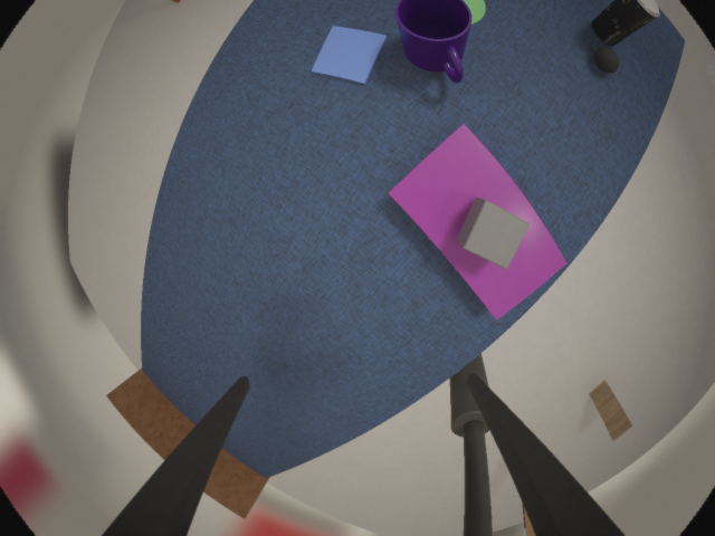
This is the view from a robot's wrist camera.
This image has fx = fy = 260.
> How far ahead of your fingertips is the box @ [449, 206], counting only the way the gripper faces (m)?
0.206 m ahead.
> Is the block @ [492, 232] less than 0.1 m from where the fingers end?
No.
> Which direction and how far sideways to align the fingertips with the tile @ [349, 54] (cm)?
About 1.1 cm left, I think.
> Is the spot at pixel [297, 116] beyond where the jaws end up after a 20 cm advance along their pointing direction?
Yes.
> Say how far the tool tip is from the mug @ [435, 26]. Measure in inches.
Distance is 16.6 in.
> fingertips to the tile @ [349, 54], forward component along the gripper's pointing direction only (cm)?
I'd say 26.5 cm.
